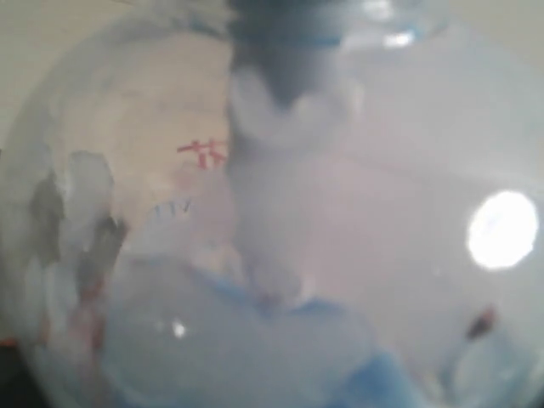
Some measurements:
The camera sees the spot at (445, 21) at a depth of 15.2 inches.
Of the pair the spot at (39, 73) and the spot at (542, 47), the one farther out is the spot at (542, 47).
From where the picture was taken, the spot at (132, 41) is about 12.9 inches away.
The range from the camera to the spot at (28, 14) is 14.5 inches.
Relative to the camera, the spot at (69, 46) sits at a depth of 13.7 inches.
